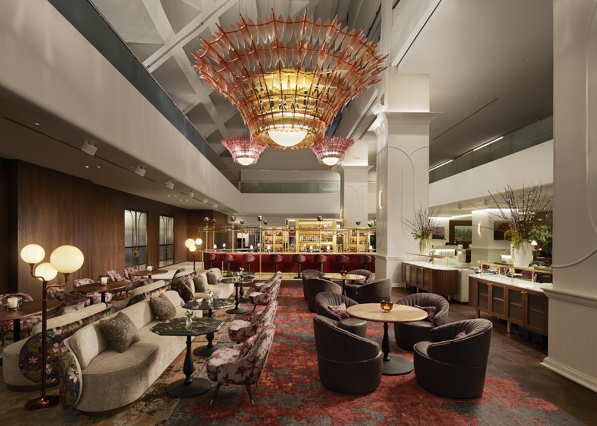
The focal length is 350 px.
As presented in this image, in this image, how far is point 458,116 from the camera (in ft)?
42.3

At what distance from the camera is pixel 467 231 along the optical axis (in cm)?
2297

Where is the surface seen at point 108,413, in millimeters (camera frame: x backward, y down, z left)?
(-3324, 1932, 1827)

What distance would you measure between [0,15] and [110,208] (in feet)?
28.3

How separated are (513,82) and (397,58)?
3.62 metres

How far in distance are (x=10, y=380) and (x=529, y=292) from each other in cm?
695

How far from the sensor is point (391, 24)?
9.86m

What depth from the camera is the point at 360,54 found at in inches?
187

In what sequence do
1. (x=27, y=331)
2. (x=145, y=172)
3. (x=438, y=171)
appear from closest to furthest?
(x=27, y=331)
(x=145, y=172)
(x=438, y=171)

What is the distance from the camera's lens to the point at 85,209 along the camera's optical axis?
927 cm

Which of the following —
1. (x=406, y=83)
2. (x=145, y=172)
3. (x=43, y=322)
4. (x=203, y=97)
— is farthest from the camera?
(x=203, y=97)

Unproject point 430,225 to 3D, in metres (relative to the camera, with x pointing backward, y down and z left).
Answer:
(-10.27, 0.38, -3.91)

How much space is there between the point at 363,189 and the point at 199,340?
13.3 metres

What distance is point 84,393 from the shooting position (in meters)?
3.26

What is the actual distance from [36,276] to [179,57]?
9.03 meters

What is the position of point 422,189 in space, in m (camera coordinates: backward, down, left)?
(-10.43, -0.71, -3.75)

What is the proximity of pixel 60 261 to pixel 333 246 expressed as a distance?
13.7 meters

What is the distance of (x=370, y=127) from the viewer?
11555 millimetres

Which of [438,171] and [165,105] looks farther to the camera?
[438,171]

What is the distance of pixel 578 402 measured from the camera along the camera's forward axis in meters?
3.57

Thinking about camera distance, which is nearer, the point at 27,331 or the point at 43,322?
the point at 43,322

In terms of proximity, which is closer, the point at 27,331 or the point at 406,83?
the point at 27,331

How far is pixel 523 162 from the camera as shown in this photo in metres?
10.4
